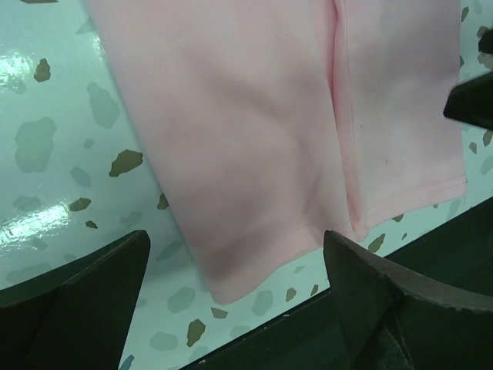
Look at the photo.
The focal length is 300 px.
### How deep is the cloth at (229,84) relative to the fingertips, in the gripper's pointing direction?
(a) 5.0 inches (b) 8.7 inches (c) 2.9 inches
c

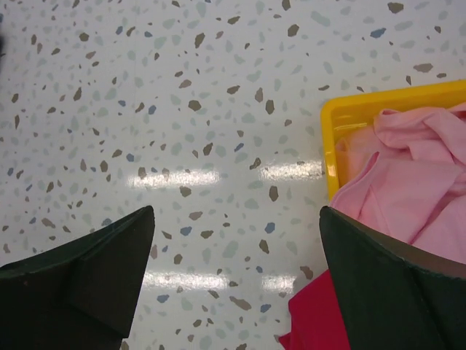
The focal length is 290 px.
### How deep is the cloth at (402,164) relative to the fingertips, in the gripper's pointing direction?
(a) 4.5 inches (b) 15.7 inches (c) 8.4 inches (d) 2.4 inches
a

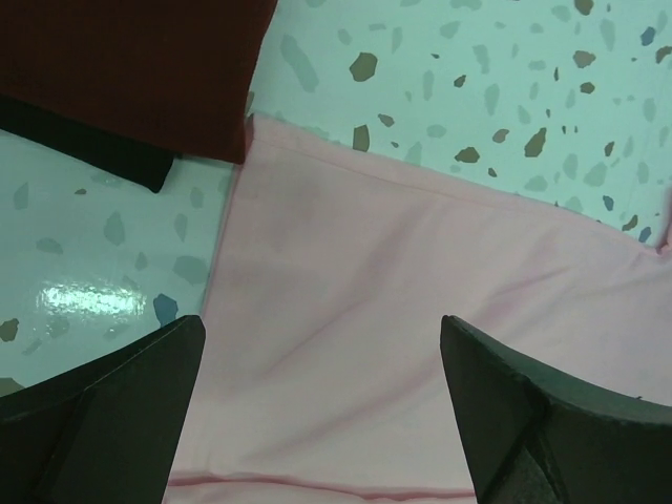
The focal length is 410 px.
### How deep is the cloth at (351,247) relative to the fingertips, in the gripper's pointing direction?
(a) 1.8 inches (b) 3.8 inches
b

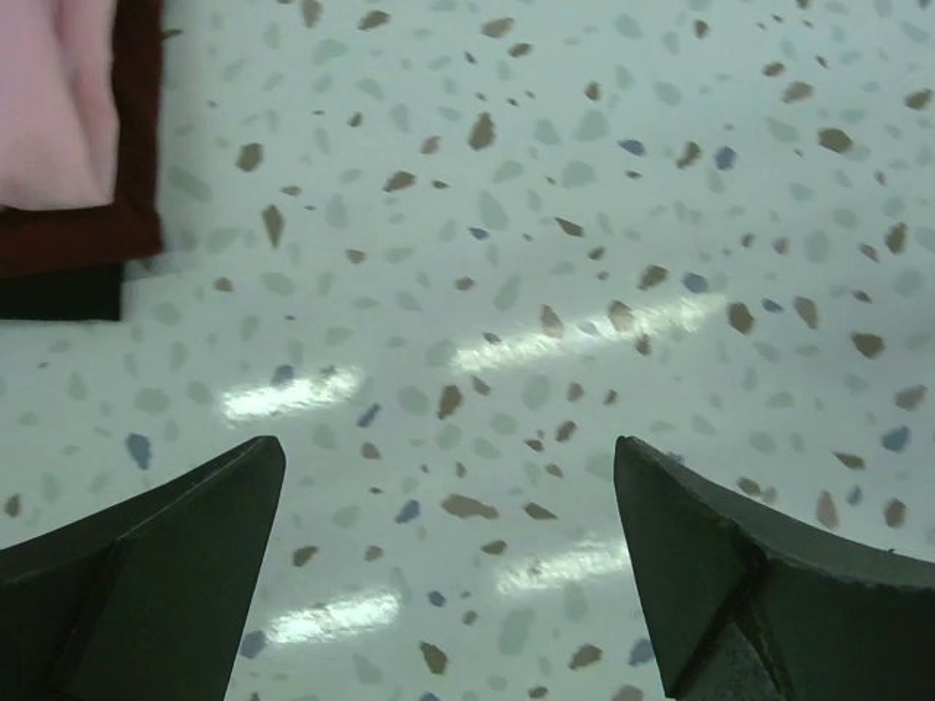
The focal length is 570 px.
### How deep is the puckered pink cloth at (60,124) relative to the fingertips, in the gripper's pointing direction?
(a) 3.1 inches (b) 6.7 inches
b

